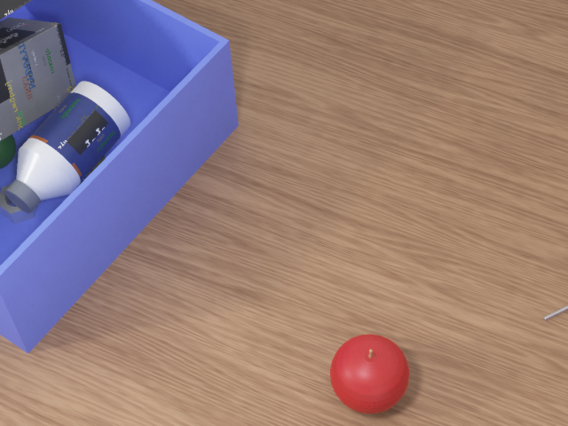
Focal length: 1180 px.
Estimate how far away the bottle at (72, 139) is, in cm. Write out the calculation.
True span ≈ 12.9 cm
Edge pixels: (15, 205), (111, 96)
Span in the image = √((111 - 15)² + (205 - 96)²) = 145 px
Depth = focal length · true span / span in the image = 1180 · 12.9 / 145 = 105.0 cm
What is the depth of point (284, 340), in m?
1.01
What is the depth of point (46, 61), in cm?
109.2
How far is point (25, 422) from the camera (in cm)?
97.4
